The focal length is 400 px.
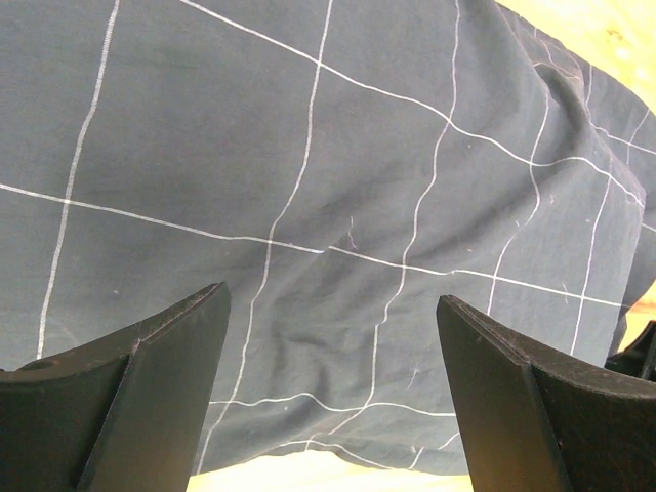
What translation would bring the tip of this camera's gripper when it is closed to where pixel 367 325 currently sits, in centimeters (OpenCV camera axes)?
(2.0, 2.6, 8.5)

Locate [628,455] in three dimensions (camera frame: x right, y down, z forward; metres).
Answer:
(0.042, 0.029, 0.056)

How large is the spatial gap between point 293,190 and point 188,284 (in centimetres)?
6.7

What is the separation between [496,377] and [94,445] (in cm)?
8.4

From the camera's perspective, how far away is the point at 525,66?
10.32 inches

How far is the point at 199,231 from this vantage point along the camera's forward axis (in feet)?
0.588

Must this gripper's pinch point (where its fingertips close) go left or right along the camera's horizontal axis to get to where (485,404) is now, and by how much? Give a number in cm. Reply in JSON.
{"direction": "right", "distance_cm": 3.9}

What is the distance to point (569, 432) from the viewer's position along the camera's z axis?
65 millimetres

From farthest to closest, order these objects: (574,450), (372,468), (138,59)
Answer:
(372,468) → (138,59) → (574,450)

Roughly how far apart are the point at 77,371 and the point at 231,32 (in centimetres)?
16.0

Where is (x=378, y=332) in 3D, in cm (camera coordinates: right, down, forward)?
(2.6, 4.9, 23.8)

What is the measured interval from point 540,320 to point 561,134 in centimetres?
13.5

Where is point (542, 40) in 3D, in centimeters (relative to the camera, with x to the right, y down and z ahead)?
(19.8, -19.9, 37.5)

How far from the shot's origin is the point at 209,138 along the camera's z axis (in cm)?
17.7

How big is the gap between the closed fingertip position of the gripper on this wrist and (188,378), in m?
0.058

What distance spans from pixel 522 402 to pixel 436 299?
174 mm

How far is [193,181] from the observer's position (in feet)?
0.575

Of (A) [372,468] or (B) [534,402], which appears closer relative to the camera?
(B) [534,402]

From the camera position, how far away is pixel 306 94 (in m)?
0.196

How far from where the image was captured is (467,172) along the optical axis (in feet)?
0.818

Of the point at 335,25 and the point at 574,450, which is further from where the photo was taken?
the point at 335,25

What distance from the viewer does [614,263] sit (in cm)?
32.6

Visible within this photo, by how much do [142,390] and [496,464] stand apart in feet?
0.270

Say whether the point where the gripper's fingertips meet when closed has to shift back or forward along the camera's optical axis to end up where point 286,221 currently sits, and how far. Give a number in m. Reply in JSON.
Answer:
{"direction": "forward", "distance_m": 0.048}

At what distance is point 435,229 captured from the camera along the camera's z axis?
0.243 metres

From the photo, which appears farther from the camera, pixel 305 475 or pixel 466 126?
pixel 305 475

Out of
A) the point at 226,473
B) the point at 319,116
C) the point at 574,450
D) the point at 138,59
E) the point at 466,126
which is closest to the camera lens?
the point at 574,450
